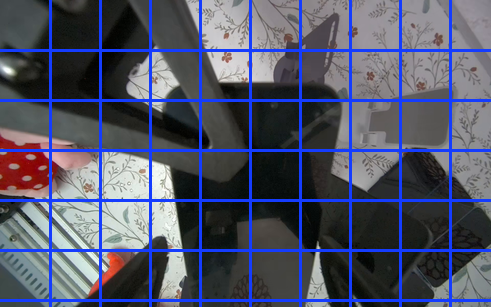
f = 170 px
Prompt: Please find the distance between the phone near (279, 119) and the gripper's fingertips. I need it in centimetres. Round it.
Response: Approximately 7 cm

